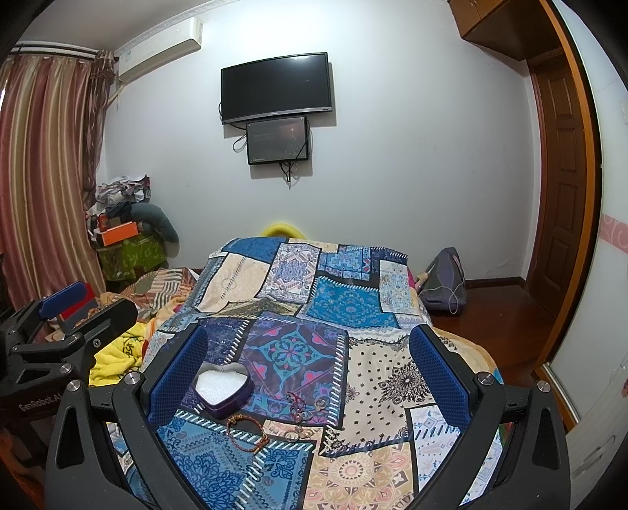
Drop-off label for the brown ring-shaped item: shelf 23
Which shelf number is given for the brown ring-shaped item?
The brown ring-shaped item should go on shelf 23.
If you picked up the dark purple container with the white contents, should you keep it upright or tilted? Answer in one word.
Upright
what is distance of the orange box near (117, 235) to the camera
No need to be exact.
1.3 m
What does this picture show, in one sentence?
It shows a robot gripper reaching over a bed with a colourful patchwork cover and a few small items on it, in a room with a screen on the wall.
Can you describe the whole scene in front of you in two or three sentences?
I'm in a bedroom, looking over a bed with a patchwork-patterned cover, and my two blue-padded gripper fingers are in the foreground. On the cover are a dark purple container with something white inside, a brown ring-shaped item and some thin jewellery-like pieces. Beyond the bed are a wall-mounted screen, an air conditioner, striped curtains, a backpack on the floor and a brown door.
